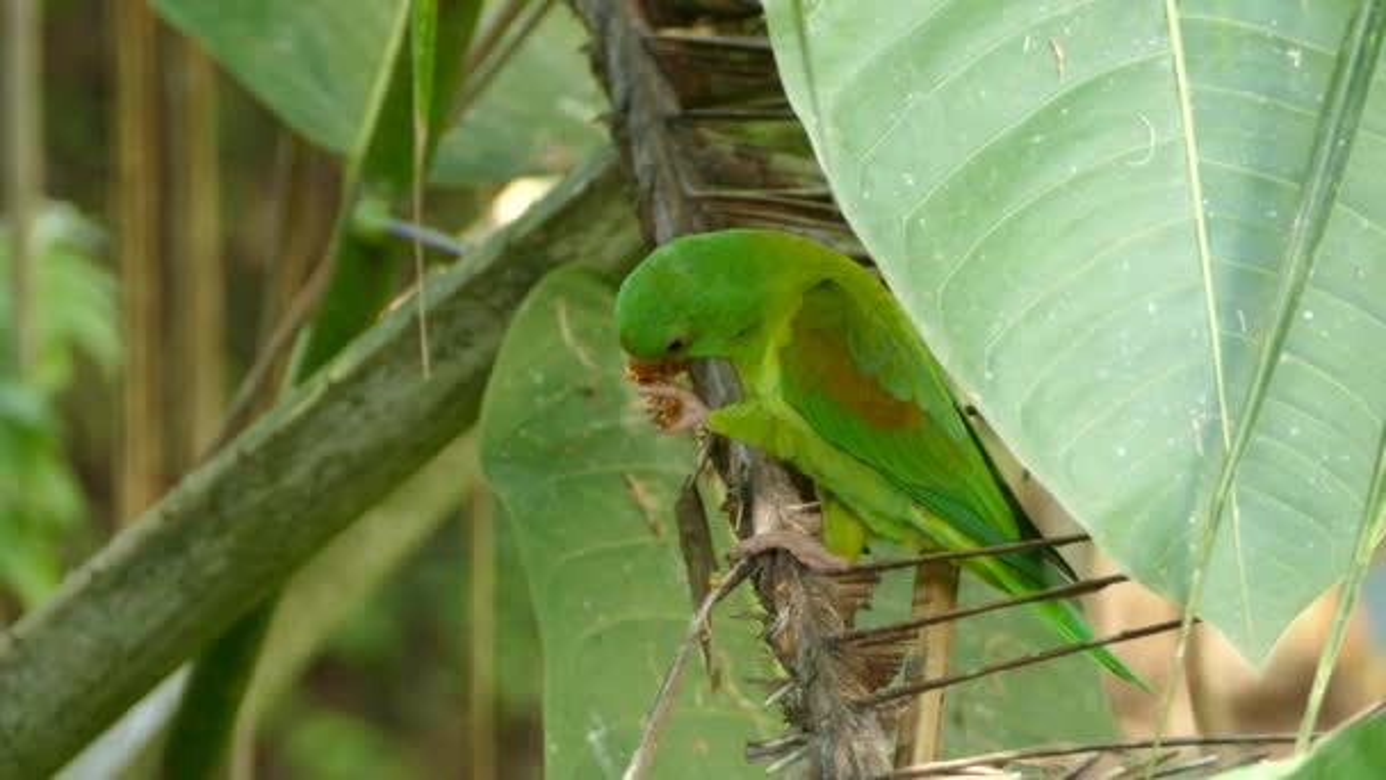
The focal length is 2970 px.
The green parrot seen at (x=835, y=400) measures 0.052 meters across.
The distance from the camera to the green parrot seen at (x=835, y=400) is 0.831 meters.
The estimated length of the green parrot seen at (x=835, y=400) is 0.180 meters.
